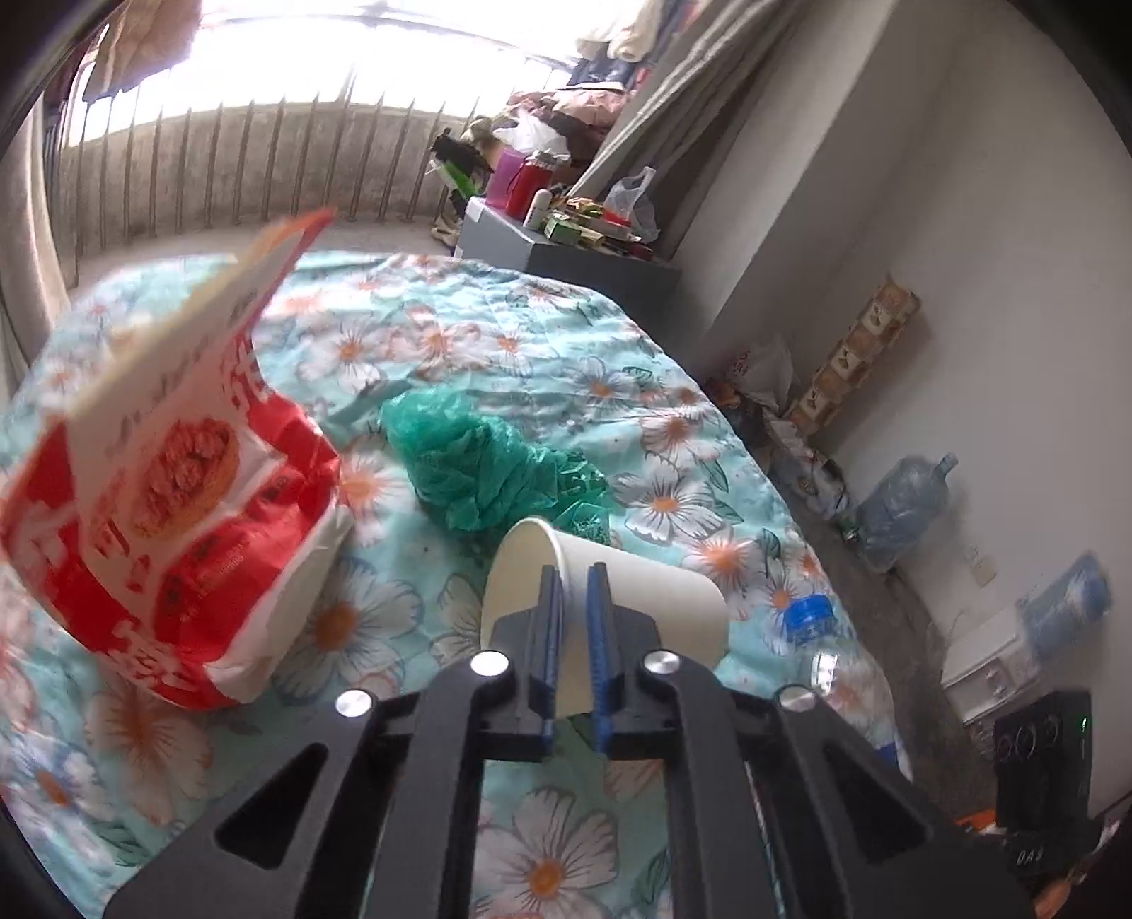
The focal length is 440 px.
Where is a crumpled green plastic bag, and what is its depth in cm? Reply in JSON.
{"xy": [482, 460], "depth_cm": 18.1}
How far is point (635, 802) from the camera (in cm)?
14.4
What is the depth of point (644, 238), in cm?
117.4
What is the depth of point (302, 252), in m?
0.135
